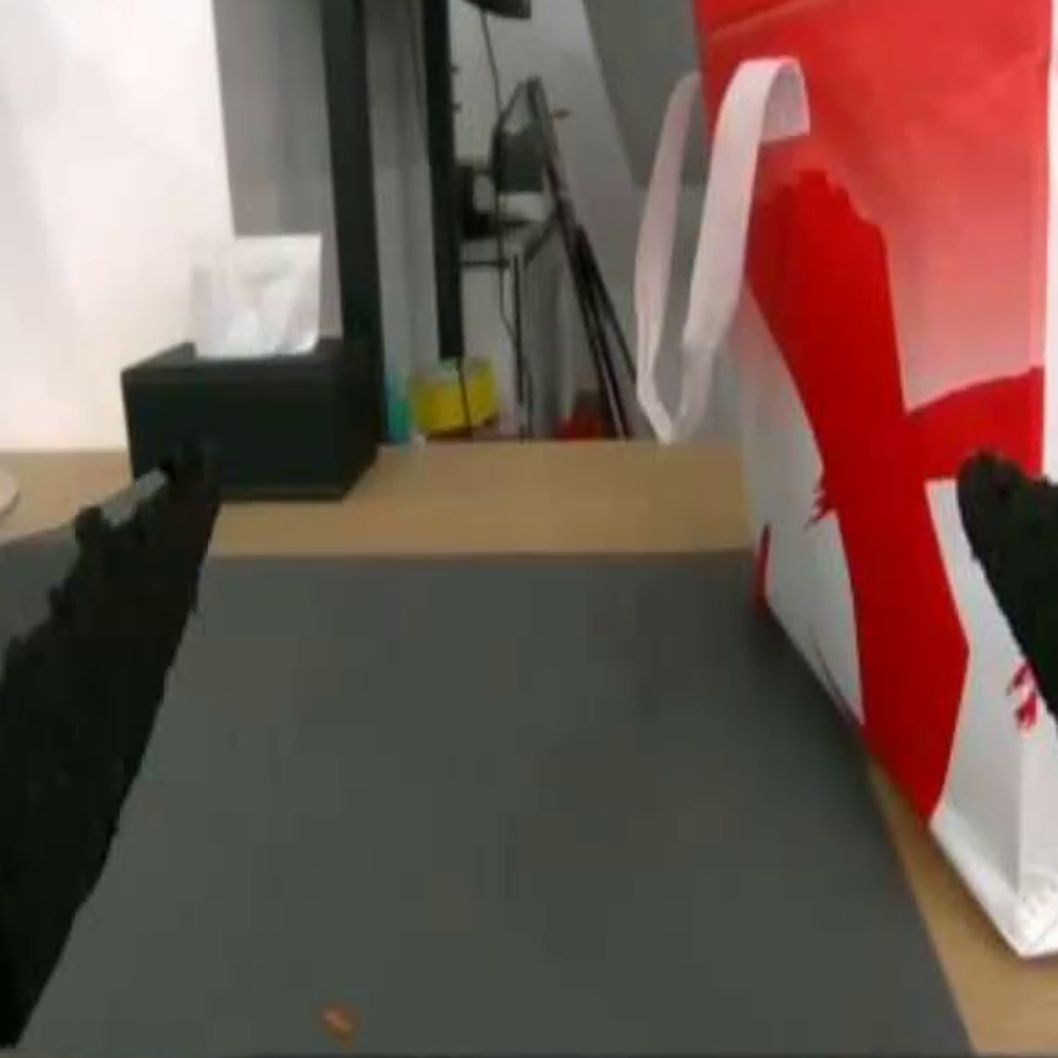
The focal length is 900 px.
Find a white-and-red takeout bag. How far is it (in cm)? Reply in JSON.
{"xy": [1053, 91], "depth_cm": 28.9}
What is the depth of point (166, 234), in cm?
93.6
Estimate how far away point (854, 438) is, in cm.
35.1
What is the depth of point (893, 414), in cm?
33.3
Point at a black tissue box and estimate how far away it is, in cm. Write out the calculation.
Position in the image: (293, 422)
Edge pixels: (127, 428), (379, 415)
Span in pixels = √((379 - 127)² + (428 - 415)²) = 252 px
Real span ≈ 22.7 cm
Distance = focal length · real span / span in pixels = 900 · 22.7 / 252 = 81.1 cm
